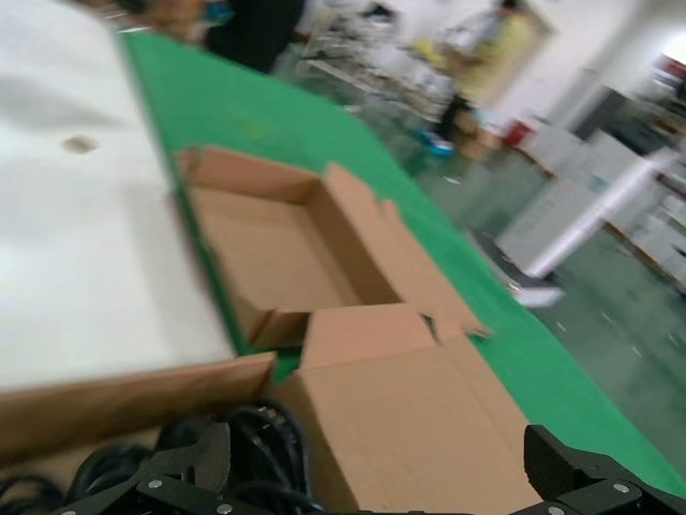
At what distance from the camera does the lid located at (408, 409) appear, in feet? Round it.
1 foot.
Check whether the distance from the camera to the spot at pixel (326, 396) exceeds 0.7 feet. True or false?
True.
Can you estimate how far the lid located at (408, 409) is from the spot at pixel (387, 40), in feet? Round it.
18 feet.
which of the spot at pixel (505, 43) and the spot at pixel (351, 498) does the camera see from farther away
The spot at pixel (505, 43).
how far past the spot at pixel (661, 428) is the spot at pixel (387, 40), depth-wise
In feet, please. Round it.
8 feet.
